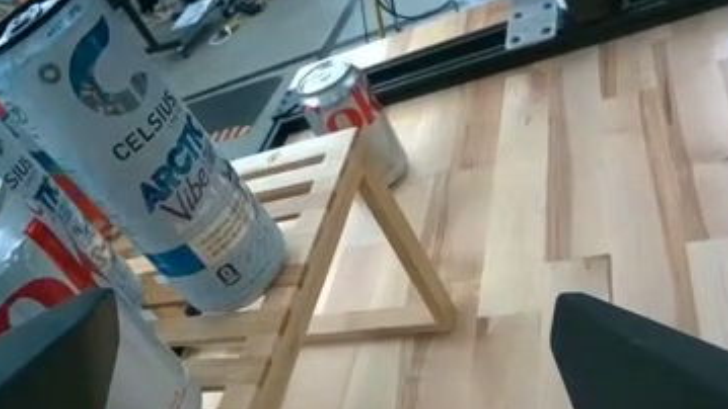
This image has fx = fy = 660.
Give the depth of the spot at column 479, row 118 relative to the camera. about 65.5 cm
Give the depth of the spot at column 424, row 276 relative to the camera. about 44.1 cm
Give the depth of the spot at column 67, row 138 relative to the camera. about 22.3 cm
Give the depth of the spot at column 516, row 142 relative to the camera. about 60.0 cm
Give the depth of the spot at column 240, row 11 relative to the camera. about 441.1 cm
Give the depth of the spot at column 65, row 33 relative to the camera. about 21.3 cm
